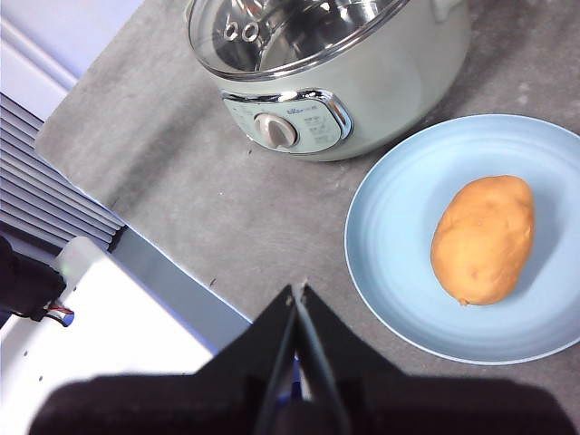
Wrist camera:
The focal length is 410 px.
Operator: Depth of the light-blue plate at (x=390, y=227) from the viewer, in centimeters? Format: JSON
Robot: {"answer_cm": 35.4}
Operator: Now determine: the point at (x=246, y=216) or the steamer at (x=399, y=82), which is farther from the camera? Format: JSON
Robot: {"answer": "point at (x=246, y=216)"}
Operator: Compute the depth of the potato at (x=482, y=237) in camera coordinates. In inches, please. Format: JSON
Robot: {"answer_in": 10.4}
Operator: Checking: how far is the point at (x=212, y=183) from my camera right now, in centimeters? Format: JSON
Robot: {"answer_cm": 48.0}
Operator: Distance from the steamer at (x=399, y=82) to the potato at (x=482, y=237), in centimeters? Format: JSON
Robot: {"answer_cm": 13.8}
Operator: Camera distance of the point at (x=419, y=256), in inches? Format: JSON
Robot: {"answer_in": 13.1}
